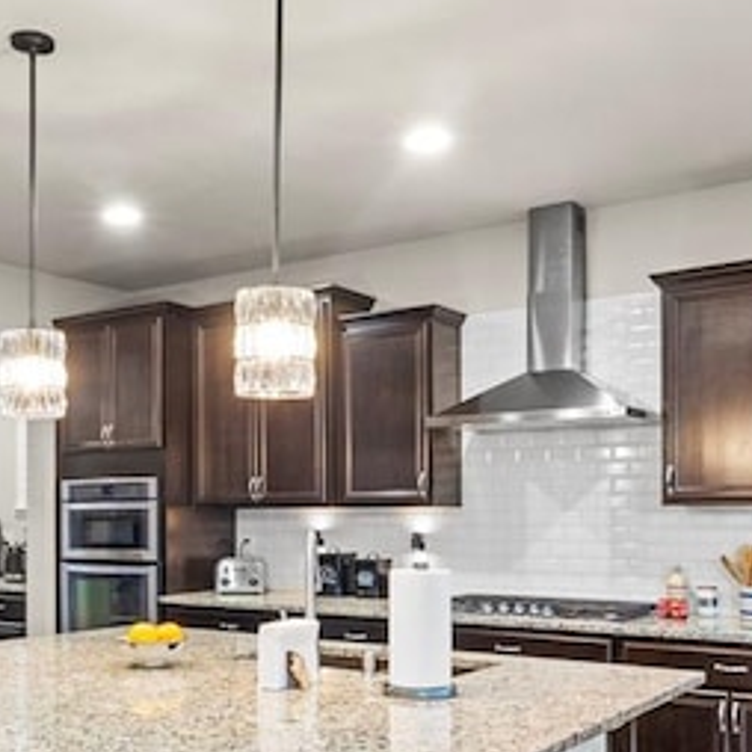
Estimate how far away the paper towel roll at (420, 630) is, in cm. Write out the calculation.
Opposite edges: (422, 565), (419, 697)
True span ≈ 30.3 cm
Span in pixels = √((422 − 419)² + (697 − 565)²) = 132 px
Focal length ≈ 1060 px
Distance from the camera = focal length × true span / span in pixels = 1060 × 30.3 / 132 = 243.3 cm
